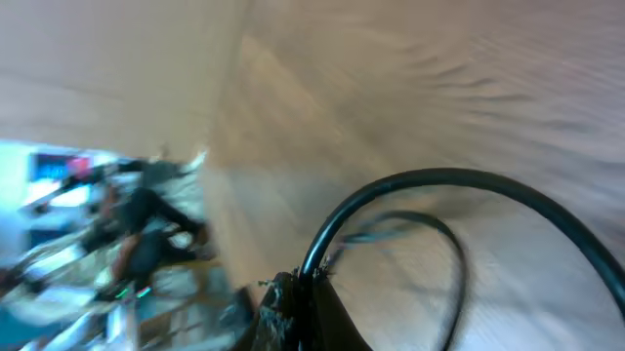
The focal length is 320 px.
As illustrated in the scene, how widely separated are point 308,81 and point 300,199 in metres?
0.18

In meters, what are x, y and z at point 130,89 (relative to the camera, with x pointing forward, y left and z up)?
(0.681, 0.388, 0.184)

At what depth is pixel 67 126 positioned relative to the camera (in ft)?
2.19

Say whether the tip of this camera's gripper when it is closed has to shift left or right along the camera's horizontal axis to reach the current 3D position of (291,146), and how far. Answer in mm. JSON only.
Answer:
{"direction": "left", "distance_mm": 28}

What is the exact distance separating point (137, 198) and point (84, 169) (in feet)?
2.27

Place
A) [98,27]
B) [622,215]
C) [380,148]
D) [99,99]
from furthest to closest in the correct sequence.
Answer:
[99,99], [98,27], [380,148], [622,215]

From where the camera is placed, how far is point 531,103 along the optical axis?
0.24m

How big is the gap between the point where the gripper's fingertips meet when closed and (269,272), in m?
0.46

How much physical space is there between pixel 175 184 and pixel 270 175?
2804 millimetres

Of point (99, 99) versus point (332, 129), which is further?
point (99, 99)

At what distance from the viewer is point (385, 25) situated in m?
0.37

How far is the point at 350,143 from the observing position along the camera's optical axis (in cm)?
39.7

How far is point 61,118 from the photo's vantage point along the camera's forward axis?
2.140 feet

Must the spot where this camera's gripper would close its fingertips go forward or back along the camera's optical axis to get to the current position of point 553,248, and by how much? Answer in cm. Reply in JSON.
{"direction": "forward", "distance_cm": 12.8}

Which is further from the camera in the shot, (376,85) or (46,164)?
(46,164)

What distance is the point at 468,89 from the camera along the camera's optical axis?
11.12 inches

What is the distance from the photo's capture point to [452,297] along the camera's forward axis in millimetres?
278

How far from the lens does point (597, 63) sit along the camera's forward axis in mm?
212

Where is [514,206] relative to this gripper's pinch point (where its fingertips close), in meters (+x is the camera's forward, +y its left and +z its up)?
(0.150, -0.159, 0.010)

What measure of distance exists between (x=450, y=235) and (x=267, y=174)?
1.132 feet

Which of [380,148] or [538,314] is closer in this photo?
[538,314]

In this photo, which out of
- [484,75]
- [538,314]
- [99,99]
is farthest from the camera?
[99,99]

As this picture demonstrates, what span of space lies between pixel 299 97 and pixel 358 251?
0.845ft

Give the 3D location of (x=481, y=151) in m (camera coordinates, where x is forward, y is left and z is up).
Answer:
(0.269, -0.147, 0.019)

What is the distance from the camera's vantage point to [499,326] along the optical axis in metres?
0.25

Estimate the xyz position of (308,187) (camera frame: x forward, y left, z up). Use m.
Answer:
(0.460, 0.002, -0.020)

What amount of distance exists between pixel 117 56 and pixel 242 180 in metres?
0.36
